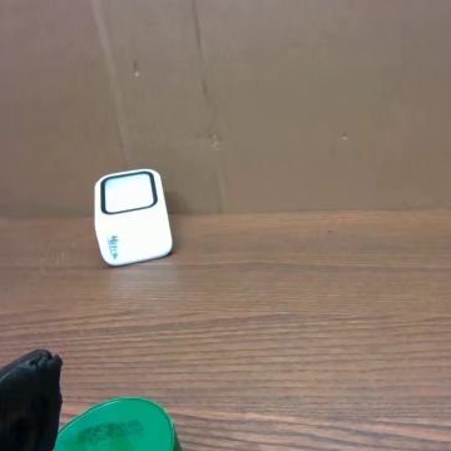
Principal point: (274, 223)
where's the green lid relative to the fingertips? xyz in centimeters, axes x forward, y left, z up (11.2, 7.6, -6.8)
